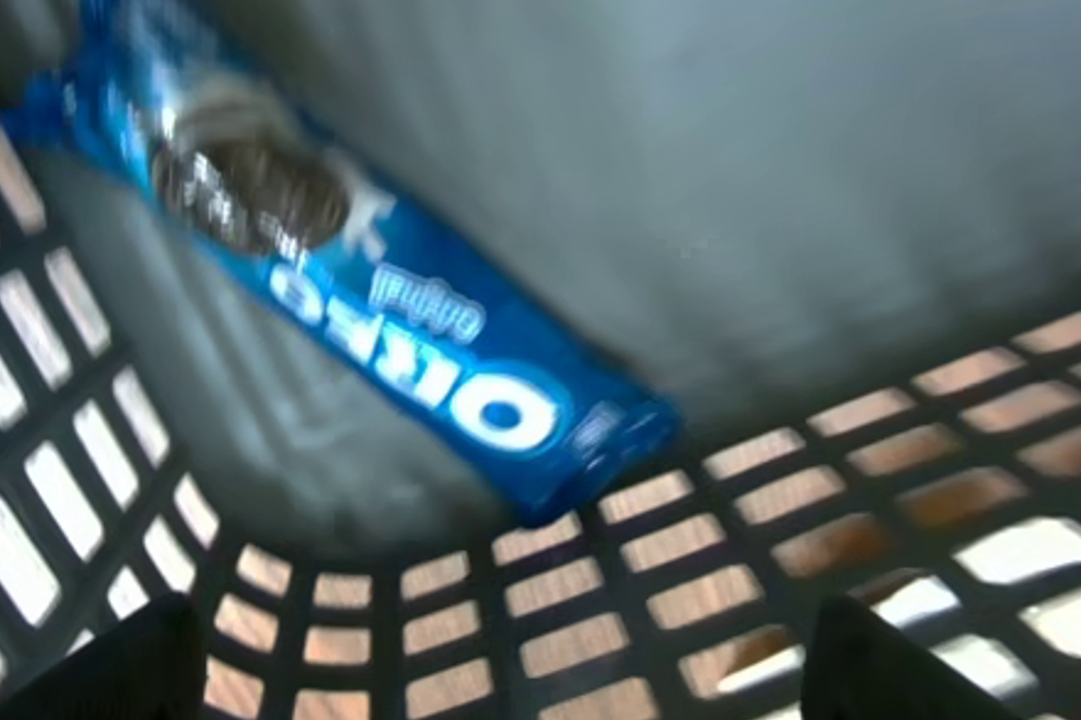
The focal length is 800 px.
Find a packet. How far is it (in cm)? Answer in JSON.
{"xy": [160, 99], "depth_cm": 19.7}
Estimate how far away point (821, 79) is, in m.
0.244
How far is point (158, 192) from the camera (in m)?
0.203
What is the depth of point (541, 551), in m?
0.244
